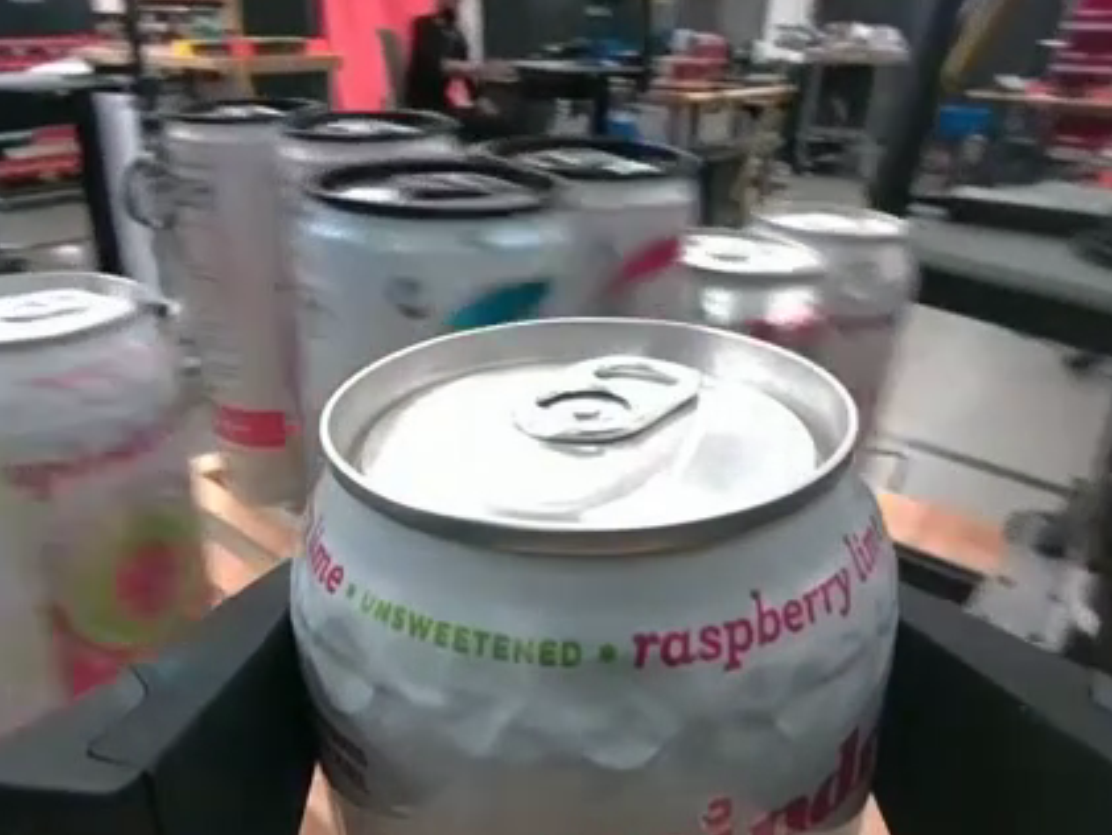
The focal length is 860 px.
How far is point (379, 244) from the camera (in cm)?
15.7
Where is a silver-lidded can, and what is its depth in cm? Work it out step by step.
Location: (83, 392)
Edge pixels: (13, 489), (183, 430)
Apparent size = sqrt((183 - 13)^2 + (489 - 430)^2) = 180 px
Actual size: about 4.1 cm
Depth = focal length * actual size / apparent size = 860 * 4.1 / 180 = 19.6 cm
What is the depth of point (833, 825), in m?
0.08
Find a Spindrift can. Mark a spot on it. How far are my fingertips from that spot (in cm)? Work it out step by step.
Where the fingertips would meet: at (583, 598), depth: about 11.0 cm
Spindrift can: at (434, 244), depth: about 15.7 cm
Forward = object depth - fingertip depth = 15.7 - 11.0 = 4.7 cm
Right of the fingertips: about -2.3 cm
Down from the fingertips: about -5.7 cm
Total distance = sqrt(forward^2 + right^2 + down^2) = sqrt(4.7^2 + (-2.3)^2 + (-5.7)^2) = 7.7 cm
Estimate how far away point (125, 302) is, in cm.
21.5
